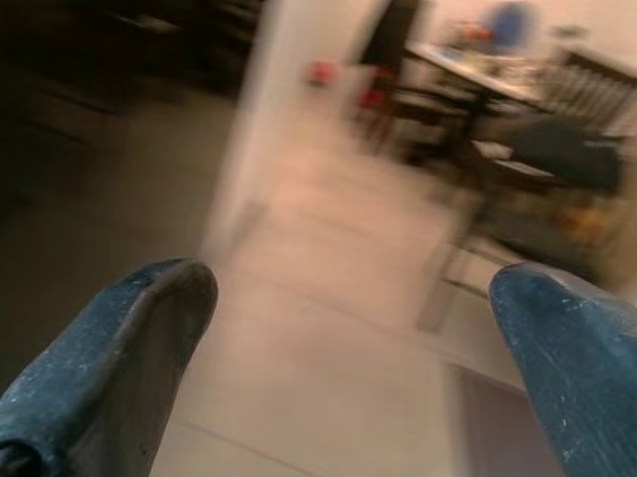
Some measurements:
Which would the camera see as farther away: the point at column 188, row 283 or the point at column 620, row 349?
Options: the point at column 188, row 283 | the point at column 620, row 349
the point at column 188, row 283
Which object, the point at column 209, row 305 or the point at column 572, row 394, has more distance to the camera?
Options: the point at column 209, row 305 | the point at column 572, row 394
the point at column 209, row 305
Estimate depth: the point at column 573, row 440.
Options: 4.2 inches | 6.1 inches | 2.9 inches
2.9 inches
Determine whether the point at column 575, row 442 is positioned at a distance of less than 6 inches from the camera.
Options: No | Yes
Yes
